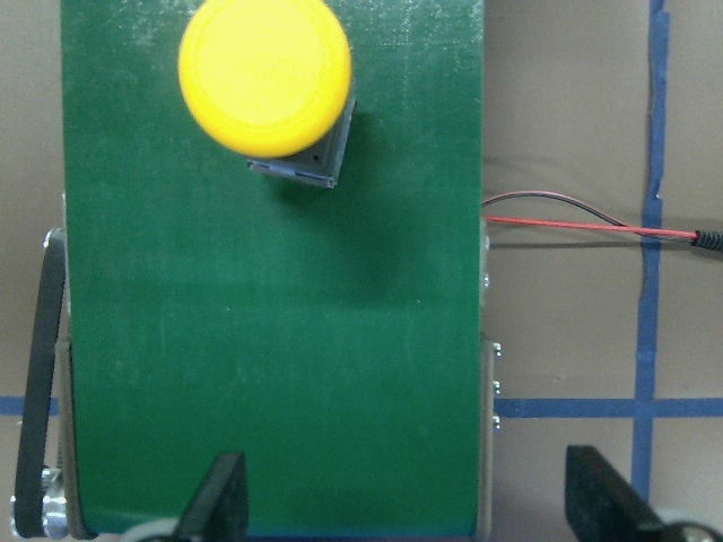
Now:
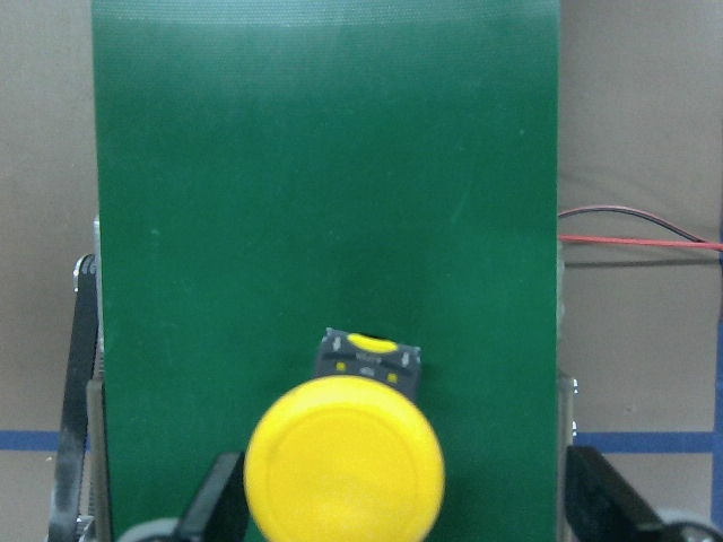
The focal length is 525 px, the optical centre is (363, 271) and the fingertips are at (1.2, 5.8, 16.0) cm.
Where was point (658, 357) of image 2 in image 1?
[584, 331]
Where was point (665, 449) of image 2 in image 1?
[591, 414]
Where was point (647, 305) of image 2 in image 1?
[574, 283]
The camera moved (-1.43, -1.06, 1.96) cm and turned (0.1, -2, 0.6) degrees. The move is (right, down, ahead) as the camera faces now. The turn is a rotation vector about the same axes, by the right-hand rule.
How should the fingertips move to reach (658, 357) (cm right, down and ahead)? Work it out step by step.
Match in image 1: (584, 331)
Lens distortion: small
Corrected for the turn = (584, 331) rotated by (-0.1, 2, -0.6) degrees = (607, 330)
Disparity in x = 607 - 658 = -51 px
Pixels from centre = 607 - 363 = 244 px
Depth = (focal length * move right - pixels from centre * move ahead) / disparity = (525 * (-1.43) - 244 * 1.96) / (-51) = (-750.75 - 478.24) / (-51) = -1228.99 / (-51) = 24.1 cm
Right of the camera = (x - centre x) * depth / focal length = (658 - 363) * 24.1 / 525 = 13.5 cm
Down from the camera = (y - centre y) * depth / focal length = (357 - 271) * 24.1 / 525 = 3.9 cm
From the fingertips = (right, down, depth) - fingertips = (13.5, 3.9, 24.1) - (1.2, 5.8, 16.0) = (12.3, -1.9, 8.1) cm
Is that point where the fingertips would close? no
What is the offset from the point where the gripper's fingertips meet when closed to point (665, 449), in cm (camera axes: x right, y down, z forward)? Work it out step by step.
Match in image 1: (591, 414)
Lens distortion: small
Corrected for the turn = (591, 414) rotated by (-0.1, 2, -0.6) degrees = (615, 415)
Disparity in x = 615 - 665 = -50 px
Pixels from centre = 615 - 363 = 252 px
Depth = (focal length * move right - pixels from centre * move ahead) / disparity = (525 * (-1.43) - 252 * 1.96) / (-50) = (-750.75 - 493.92) / (-50) = -1244.67 / (-50) = 24.9 cm
Right of the camera = (x - centre x) * depth / focal length = (665 - 363) * 24.9 / 525 = 14.3 cm
Down from the camera = (y - centre y) * depth / focal length = (449 - 271) * 24.9 / 525 = 8.4 cm
From the fingertips = (right, down, depth) - fingertips = (14.3, 8.4, 24.9) - (1.2, 5.8, 16.0) = (13.1, 2.6, 8.9) cm
Is that point where the fingertips would close? no
